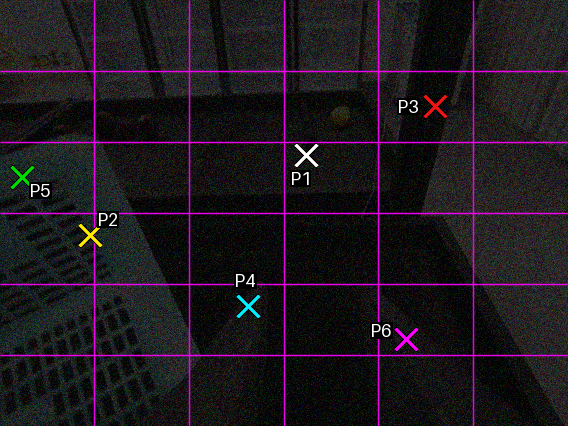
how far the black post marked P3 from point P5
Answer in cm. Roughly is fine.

59

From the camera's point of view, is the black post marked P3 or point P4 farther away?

black post marked P3

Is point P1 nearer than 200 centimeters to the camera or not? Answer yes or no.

Yes

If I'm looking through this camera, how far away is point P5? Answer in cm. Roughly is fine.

28

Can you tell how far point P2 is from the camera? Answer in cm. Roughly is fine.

34

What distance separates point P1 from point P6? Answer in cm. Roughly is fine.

104

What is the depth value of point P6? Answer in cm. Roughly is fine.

7

